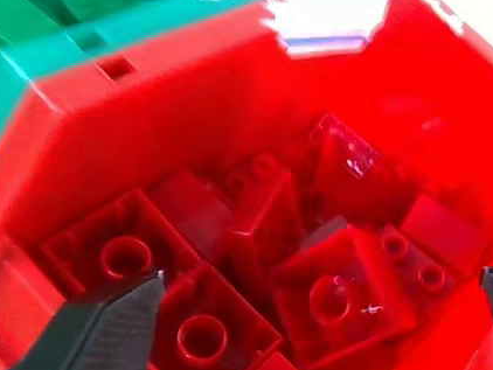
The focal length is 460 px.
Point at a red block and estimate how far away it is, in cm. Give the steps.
Position in the image: (341, 300)
Edges: (282, 318), (394, 273)
Span in pixels = √((394 − 282)² + (318 − 273)²) = 121 px
True span ≈ 3.8 cm
Depth = focal length × true span / span in pixels = 460 × 3.8 / 121 = 14.4 cm
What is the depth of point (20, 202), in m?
0.103
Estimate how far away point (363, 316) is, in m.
0.141
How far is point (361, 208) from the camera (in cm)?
18.2
